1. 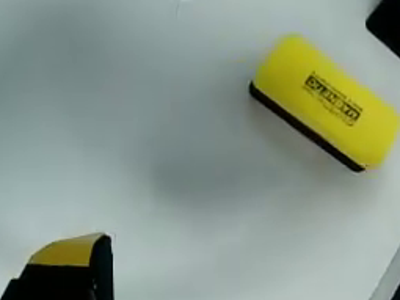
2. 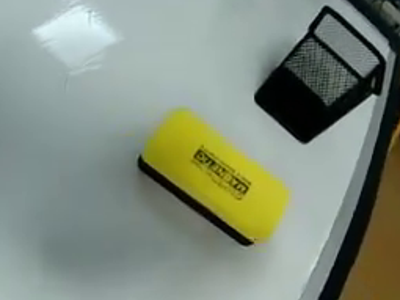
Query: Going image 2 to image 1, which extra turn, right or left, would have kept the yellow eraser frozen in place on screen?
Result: right
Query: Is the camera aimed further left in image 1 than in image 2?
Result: yes
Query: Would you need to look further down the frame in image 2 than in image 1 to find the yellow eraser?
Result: yes
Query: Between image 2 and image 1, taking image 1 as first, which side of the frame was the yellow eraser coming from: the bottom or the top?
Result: the top
